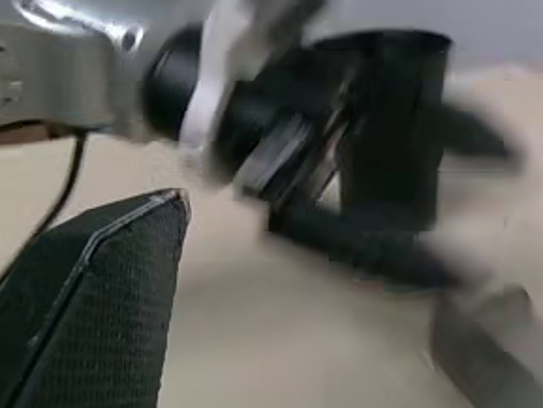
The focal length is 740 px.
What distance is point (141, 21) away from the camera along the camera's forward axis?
0.275 meters

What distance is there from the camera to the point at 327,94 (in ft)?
0.857

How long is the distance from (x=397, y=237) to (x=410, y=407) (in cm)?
9.2

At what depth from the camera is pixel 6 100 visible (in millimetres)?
281

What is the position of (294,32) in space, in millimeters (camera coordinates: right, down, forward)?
(8, -60, 259)

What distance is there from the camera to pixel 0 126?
29.6 centimetres

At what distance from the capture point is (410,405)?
1.009ft

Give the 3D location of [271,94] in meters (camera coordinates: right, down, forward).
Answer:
(0.000, -0.038, 0.259)

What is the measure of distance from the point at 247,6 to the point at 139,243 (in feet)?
0.572

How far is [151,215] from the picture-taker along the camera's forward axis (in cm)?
9.3

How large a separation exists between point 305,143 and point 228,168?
0.101 feet

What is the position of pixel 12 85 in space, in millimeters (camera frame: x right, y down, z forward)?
(-92, -43, 275)

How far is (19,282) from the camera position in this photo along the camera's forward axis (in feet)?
0.242

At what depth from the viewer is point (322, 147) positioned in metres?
0.258

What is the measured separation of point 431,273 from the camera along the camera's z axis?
9.71 inches
